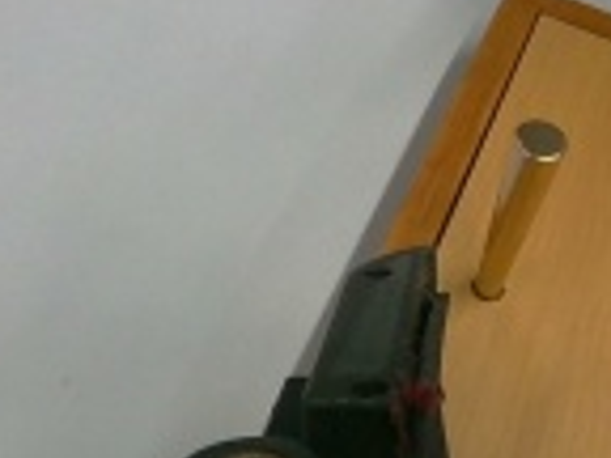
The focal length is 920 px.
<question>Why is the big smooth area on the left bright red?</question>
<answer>It isn't red; the area on the left is a pale greyish white.</answer>
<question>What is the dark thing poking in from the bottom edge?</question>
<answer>Part of the gripper</answer>
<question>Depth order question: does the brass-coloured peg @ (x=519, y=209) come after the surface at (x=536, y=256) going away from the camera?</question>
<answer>no</answer>
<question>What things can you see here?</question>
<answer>Metal peg, wooden board, pale surface, gripper finger</answer>
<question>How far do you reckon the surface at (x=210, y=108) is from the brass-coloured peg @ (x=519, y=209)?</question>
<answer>It's about 0.094 m.</answer>
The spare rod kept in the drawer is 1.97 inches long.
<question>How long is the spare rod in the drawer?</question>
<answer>The spare rod in the drawer is 1.97 inches long.</answer>
